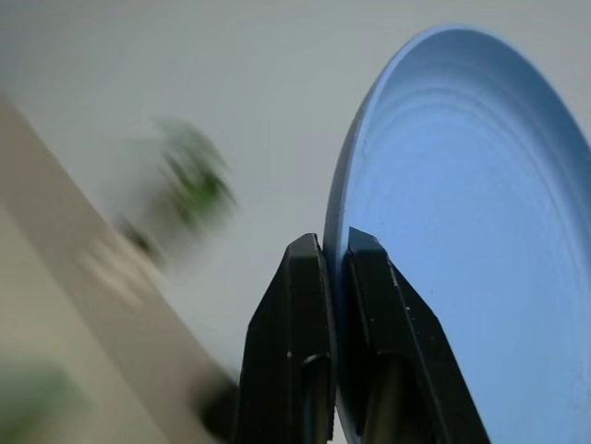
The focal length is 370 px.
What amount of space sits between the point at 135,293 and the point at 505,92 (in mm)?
638

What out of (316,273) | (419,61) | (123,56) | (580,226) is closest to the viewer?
(316,273)

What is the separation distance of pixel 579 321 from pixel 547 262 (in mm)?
32

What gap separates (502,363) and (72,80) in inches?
36.46

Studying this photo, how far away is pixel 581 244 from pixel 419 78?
137mm

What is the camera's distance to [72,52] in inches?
31.10

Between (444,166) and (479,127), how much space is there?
0.109 feet

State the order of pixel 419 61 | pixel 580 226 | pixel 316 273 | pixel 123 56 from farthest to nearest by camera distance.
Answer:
pixel 123 56 > pixel 580 226 > pixel 419 61 > pixel 316 273

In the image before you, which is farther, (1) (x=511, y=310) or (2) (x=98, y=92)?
(2) (x=98, y=92)

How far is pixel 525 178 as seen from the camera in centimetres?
18.0

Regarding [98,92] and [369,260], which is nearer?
[369,260]

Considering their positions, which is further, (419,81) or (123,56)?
(123,56)

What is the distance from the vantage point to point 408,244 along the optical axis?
0.131 meters

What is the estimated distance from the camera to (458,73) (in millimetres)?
147

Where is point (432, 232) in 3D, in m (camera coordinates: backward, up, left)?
(-0.139, -0.004, -0.055)

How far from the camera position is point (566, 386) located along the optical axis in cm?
15.9

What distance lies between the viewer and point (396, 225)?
12.9cm

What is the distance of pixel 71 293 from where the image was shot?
510mm

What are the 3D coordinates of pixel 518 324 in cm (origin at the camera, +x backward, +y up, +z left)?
(-15.9, -4.5, -10.1)

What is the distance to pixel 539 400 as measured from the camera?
15.2 cm

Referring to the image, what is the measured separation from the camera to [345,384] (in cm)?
7.2

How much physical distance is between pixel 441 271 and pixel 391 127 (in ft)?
0.188

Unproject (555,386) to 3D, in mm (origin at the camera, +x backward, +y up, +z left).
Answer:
(-158, -72, -116)
